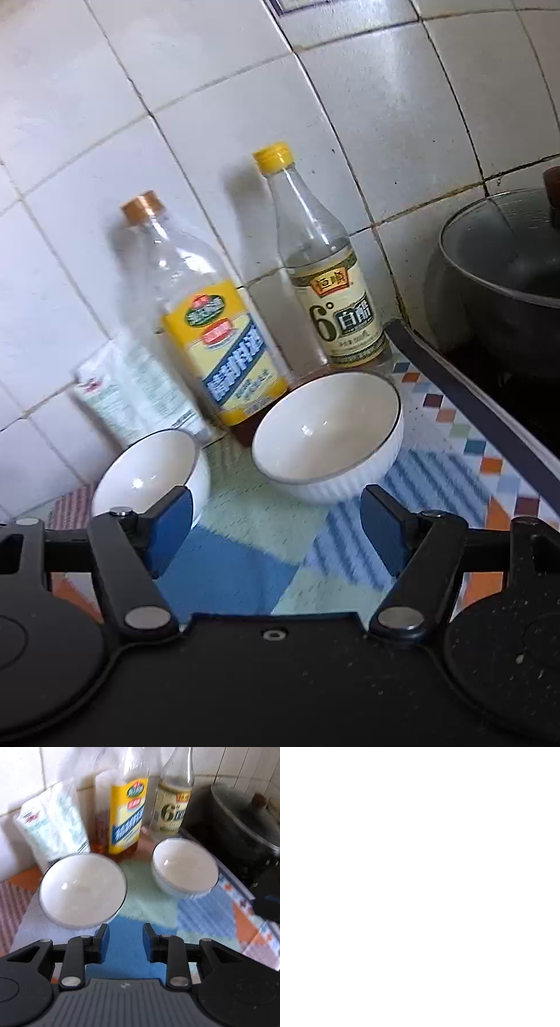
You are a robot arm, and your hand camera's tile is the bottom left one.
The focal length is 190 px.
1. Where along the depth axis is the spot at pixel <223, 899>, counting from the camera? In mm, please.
About 331 millimetres.
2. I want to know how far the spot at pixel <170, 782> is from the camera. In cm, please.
About 28.1 centimetres.
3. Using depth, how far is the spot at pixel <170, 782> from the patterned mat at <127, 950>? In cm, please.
About 28.1 centimetres.
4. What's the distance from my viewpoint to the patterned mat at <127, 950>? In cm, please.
About 25.0 centimetres.
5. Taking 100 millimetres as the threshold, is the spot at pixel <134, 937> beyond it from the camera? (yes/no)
Yes.
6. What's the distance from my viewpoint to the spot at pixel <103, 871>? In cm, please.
About 26.3 centimetres.
